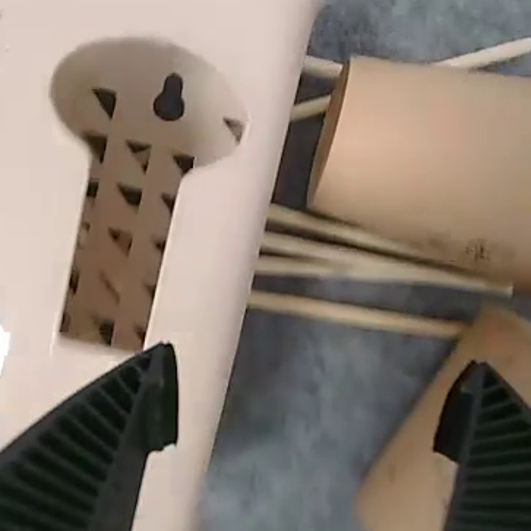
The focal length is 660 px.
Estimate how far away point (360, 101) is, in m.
0.199
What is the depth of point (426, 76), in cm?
20.3
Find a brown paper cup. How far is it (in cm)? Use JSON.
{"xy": [498, 173], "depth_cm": 20.1}
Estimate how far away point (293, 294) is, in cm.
25.6
